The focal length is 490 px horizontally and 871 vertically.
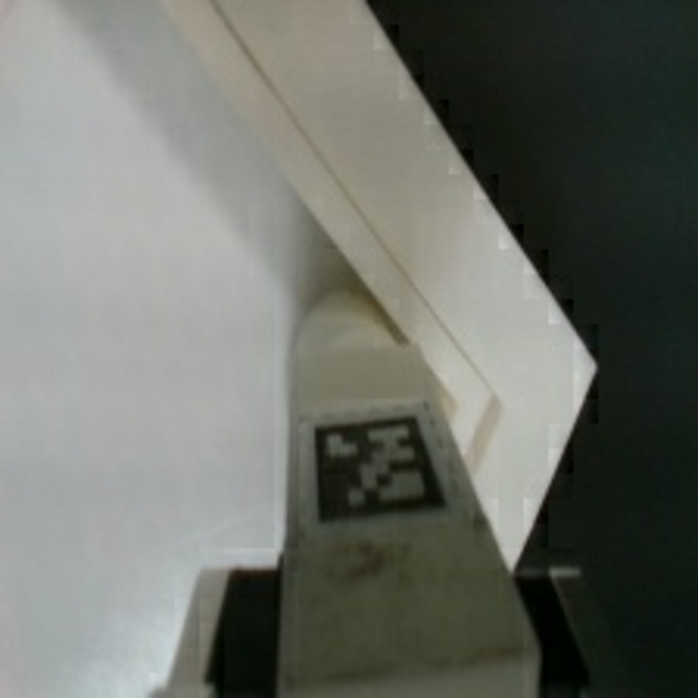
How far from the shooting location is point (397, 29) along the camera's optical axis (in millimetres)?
130

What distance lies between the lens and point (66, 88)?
11.6cm

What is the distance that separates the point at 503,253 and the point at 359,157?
0.126 feet

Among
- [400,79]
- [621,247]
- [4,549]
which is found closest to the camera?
[400,79]

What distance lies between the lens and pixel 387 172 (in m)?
0.111

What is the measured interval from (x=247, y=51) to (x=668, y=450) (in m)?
0.157

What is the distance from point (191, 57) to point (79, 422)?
6.0 centimetres

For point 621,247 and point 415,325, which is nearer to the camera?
point 415,325

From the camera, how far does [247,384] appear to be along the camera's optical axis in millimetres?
135

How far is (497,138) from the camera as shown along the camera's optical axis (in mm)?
140

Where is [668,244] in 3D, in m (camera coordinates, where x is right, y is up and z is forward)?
(0.100, 0.018, 0.157)

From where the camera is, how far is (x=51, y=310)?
0.402 feet

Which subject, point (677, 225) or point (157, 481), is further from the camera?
point (677, 225)

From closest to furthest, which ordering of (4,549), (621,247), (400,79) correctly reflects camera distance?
(400,79)
(4,549)
(621,247)

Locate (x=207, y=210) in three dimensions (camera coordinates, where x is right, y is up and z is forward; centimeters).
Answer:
(-3.8, 1.9, 12.6)

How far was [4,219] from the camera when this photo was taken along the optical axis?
0.385 feet

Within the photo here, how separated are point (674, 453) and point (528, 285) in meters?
0.088

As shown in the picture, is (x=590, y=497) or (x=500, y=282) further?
(x=590, y=497)

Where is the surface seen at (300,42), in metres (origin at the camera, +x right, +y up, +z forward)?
(-0.011, 0.035, 0.103)

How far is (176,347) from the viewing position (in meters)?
0.130

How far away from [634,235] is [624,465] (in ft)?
0.146

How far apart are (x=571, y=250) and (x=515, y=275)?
0.131 ft

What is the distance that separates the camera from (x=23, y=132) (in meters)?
0.115
